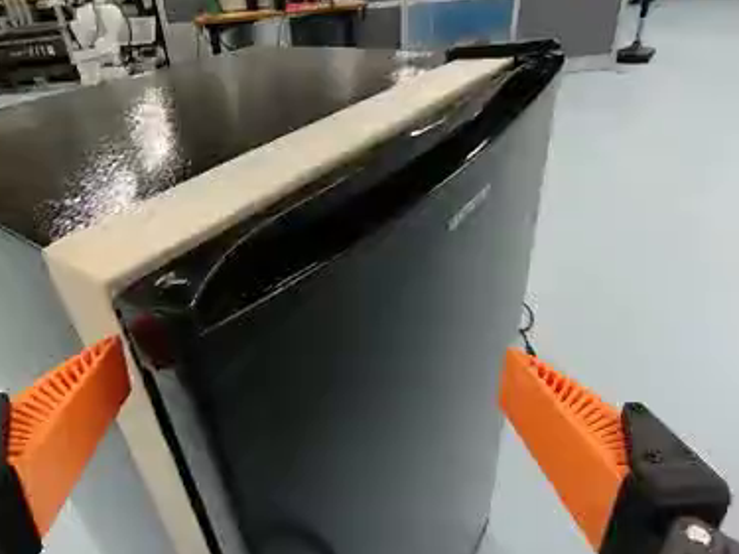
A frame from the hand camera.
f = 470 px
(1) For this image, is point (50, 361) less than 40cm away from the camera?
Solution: yes
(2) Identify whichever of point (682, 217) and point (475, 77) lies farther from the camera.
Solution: Point (682, 217) is the farther one.
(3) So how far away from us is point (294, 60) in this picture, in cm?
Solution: The depth is 51.8cm.
